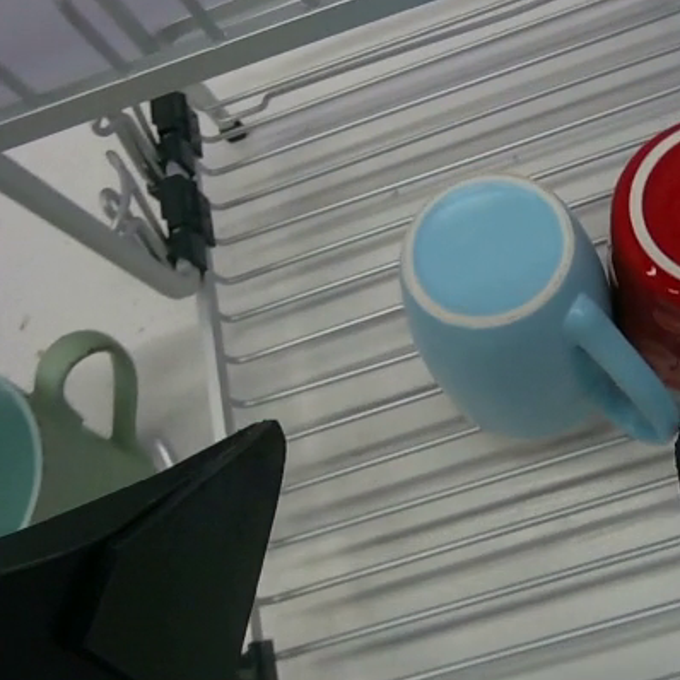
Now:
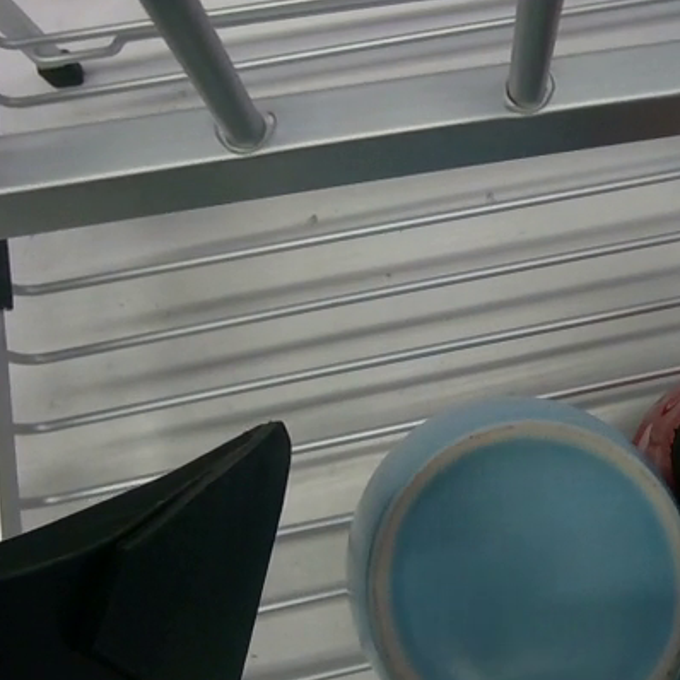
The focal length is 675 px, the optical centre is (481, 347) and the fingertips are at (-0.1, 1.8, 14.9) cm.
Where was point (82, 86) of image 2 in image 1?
[246, 138]
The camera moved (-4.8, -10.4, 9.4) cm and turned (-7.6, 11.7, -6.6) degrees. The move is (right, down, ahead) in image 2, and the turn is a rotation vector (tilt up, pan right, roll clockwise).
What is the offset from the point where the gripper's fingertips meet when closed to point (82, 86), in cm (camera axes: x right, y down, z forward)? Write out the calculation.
In image 1: (246, 138)
Lens distortion: small
Without the rotation = (246, 138) rotated by (7.6, -11.7, 6.6) degrees = (94, -31)
Parallax in y = -31 - 86 = -117 px
Pixels from centre = -31 - 347 = -378 px
Depth = (focal length * move down - pixels from centre * move ahead) / parallax = (675 * (-10.4) - (-378) * 9.4) / (-117) = (-7020 - (-3553.2)) / (-117) = -3466.8 / (-117) = 29.6 cm
Right of the camera: about -17.7 cm
Down from the camera: about -11.7 cm
Offset = (right, down, depth) - fingertips = (-17.7, -11.7, 29.6) - (-0.1, 1.8, 14.9) = (-17.6, -13.5, 14.7) cm
Between the fingers? no
